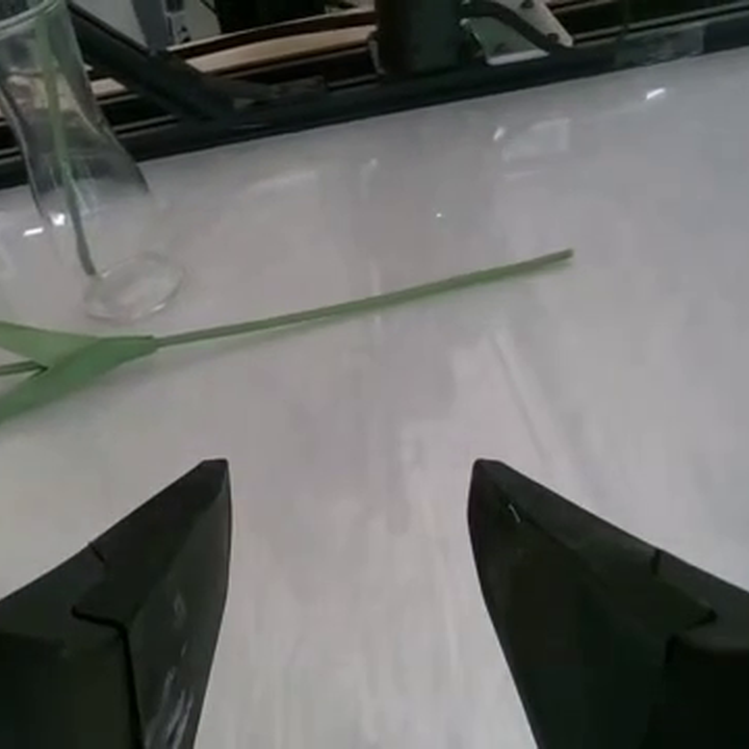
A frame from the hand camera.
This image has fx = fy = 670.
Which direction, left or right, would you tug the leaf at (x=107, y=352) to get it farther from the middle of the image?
Left.
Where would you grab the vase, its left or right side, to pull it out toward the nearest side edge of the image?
Left.
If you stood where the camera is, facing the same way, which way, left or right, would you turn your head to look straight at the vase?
Left.
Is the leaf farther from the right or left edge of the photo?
Right.
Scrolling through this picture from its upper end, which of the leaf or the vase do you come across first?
The vase.
